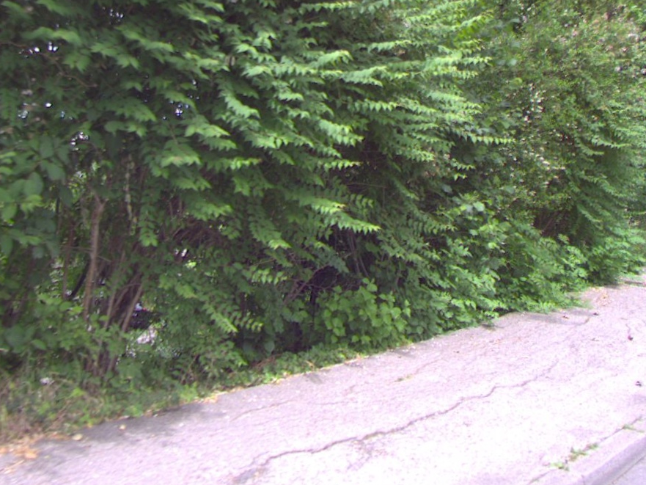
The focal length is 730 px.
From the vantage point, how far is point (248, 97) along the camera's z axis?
4.65 metres

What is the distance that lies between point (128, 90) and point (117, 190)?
0.60m

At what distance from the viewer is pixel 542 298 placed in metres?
8.67

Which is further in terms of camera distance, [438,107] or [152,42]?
[438,107]

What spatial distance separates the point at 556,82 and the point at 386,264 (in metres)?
3.38

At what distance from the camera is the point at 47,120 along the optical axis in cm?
400

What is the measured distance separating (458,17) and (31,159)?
4.21 m

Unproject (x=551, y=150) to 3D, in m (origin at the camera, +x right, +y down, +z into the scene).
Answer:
(2.58, -1.06, 9.12)

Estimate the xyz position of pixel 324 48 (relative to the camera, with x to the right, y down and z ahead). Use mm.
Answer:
(7, -1130, 4420)

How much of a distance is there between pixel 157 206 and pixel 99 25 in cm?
126

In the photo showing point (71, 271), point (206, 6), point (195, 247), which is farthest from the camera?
point (71, 271)

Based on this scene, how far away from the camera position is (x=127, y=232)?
559 cm

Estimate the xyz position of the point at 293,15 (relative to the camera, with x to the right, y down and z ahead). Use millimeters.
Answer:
(-193, -1438, 4768)

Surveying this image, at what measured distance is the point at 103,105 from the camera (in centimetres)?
407

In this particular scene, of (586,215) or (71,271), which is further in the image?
(586,215)

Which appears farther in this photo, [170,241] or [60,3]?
[170,241]

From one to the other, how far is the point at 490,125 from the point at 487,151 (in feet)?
3.18

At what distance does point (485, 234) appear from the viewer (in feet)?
25.8

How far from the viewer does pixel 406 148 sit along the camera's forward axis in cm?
575

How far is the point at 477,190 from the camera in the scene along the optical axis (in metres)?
8.31

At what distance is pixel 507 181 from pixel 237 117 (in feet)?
17.4

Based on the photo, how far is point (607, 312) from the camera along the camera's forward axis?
832cm

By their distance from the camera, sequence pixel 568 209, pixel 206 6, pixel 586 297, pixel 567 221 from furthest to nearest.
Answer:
pixel 567 221
pixel 568 209
pixel 586 297
pixel 206 6
